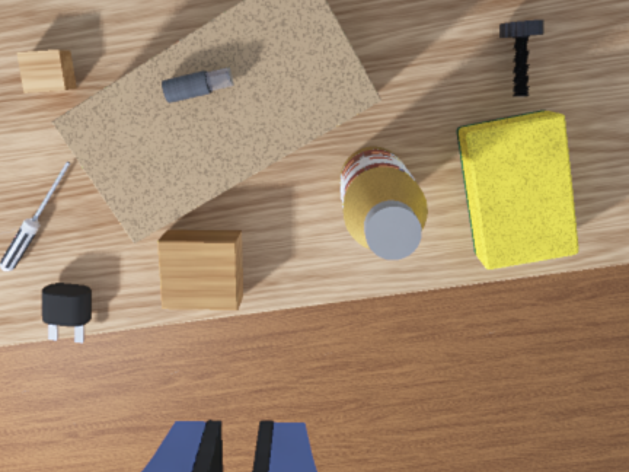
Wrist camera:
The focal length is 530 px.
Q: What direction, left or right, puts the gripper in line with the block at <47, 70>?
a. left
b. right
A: a
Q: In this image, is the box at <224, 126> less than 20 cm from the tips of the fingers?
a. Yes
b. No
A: b
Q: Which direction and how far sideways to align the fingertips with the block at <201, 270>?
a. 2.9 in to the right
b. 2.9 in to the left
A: b
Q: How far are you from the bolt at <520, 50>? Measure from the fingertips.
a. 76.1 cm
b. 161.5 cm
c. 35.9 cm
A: c
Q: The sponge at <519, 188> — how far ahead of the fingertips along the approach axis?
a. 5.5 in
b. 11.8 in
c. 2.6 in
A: b
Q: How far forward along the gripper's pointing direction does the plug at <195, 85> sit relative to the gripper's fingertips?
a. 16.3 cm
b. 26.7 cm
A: b
